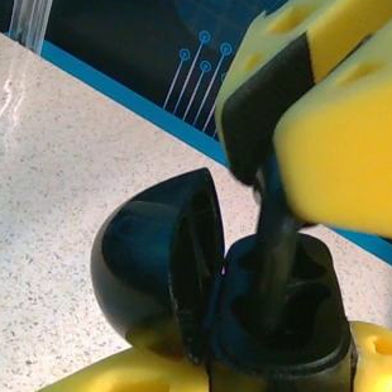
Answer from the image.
**Question:** How far does the camera sit from the black charging case at <276, 357>? (in centimeters) Number only.
**Answer:** 6.3

**Question:** Which is farther away in this picture, the spot at <110, 367> or the spot at <15, 298>?
**Answer:** spot at <15, 298>

**Question:** Can you tell if the black earbud at <276, 241> is more than 3 cm away from the camera?
**Answer:** Yep

**Question:** Say which is nearer to the lens: the spot at <220, 37> or the spot at <258, 143>.
**Answer:** spot at <258, 143>

**Question:** Estimate how far from the lens the spot at <362, 143> is. (in centimeters) Number only.
**Answer:** 5.8

**Question:** Tell me the distance between the camera and the spot at <300, 247>. (in centimeters) Number only.
**Answer:** 8.6

